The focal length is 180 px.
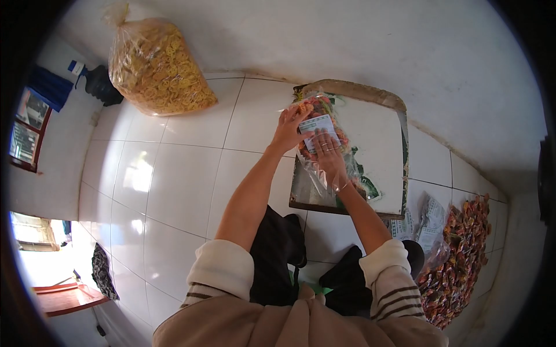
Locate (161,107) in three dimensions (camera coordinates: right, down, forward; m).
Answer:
(-0.540, -0.331, 0.619)

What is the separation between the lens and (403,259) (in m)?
0.227

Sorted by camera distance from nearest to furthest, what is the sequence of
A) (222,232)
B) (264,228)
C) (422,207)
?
1. (222,232)
2. (264,228)
3. (422,207)

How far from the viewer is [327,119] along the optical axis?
0.475 m

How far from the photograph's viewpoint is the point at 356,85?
47.3cm

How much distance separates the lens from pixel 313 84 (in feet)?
1.710

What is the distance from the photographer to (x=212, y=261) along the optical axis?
19.0cm

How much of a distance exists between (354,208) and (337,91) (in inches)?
15.42

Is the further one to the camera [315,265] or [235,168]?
[235,168]

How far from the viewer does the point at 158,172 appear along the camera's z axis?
0.778 m

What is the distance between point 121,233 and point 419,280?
2.501 meters

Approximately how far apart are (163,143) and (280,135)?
28.44 inches

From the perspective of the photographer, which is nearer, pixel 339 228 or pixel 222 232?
pixel 222 232

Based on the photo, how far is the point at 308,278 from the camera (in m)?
0.619

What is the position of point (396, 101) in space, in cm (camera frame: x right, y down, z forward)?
(40.1, -27.5, 47.4)

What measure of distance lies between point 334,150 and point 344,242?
1.277 feet

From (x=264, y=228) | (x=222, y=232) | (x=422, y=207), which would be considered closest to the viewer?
(x=222, y=232)

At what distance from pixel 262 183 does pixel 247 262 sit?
0.157 meters

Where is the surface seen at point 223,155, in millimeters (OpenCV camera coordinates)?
(-246, -108, 740)

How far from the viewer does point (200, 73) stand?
66.5 cm

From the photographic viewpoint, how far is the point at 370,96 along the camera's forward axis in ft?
1.632

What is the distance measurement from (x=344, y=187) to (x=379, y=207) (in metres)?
0.199
